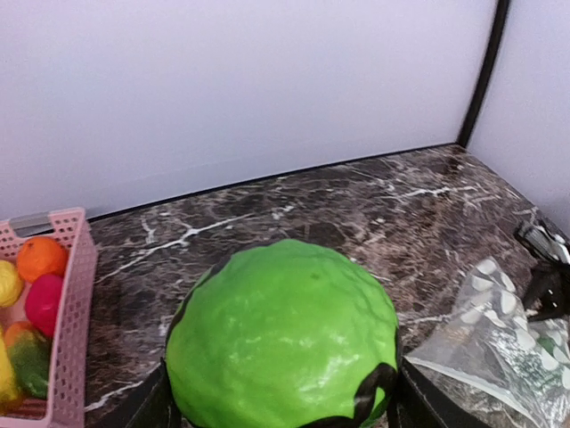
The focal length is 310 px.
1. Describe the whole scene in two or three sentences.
A large, shiny green object fills the lower middle of the view, between dark gripper fingers, above a dark marbled surface with pale veins. At the left edge is a pink basket holding colourful items that look like toy fruit or vegetables, and at the right is a clear plastic piece with pale spots beside something black. Plain pale panels stand behind the surface.
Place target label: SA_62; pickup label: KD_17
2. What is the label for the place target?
SA_62
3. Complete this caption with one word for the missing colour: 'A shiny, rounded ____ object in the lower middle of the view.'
Green
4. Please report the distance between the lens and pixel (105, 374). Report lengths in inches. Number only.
11.1
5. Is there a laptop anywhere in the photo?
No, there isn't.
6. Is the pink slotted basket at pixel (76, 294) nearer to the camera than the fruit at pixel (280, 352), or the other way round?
fruit
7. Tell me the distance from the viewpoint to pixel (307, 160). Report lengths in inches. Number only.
24.5
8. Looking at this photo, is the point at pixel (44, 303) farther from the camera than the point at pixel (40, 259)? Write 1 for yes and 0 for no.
0
